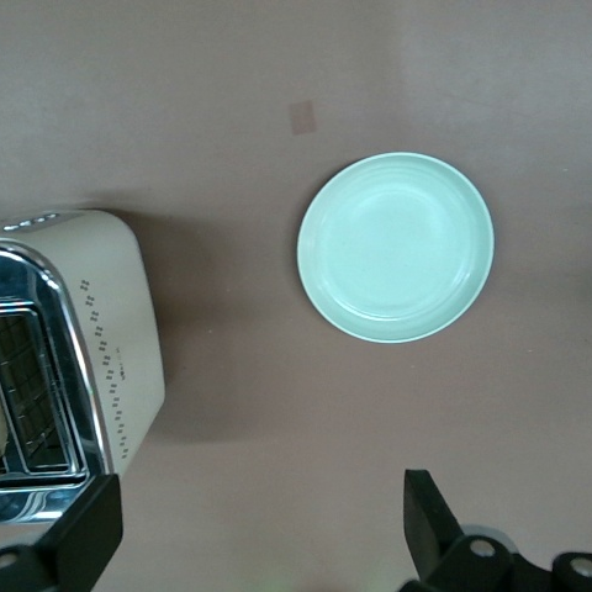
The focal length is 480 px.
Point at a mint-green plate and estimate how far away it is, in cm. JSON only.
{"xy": [395, 239], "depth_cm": 50.1}
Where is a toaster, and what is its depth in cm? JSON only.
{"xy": [43, 290], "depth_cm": 34.1}
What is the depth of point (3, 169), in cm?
49.0
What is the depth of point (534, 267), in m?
0.516
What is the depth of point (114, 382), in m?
0.405
